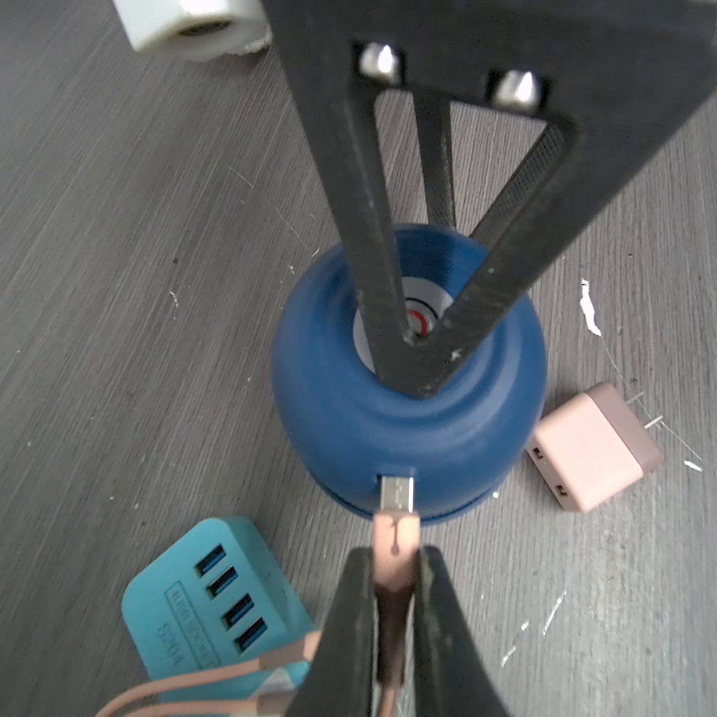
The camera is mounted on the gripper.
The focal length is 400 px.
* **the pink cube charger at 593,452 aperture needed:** 5.0cm
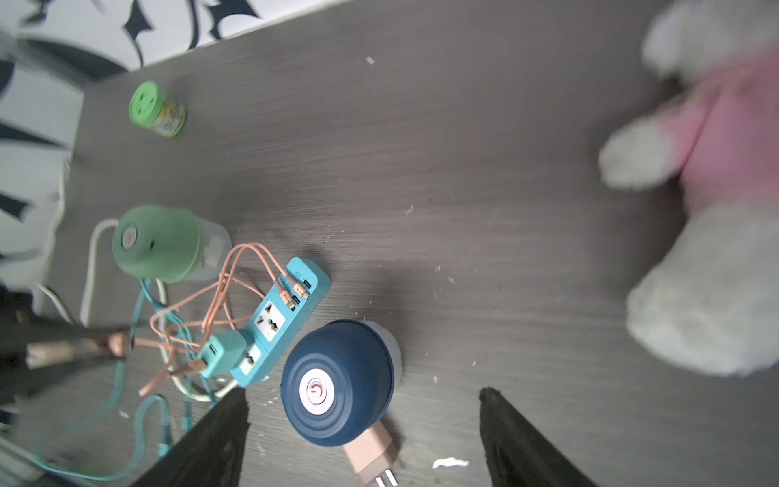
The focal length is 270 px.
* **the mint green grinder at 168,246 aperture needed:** 8.5cm
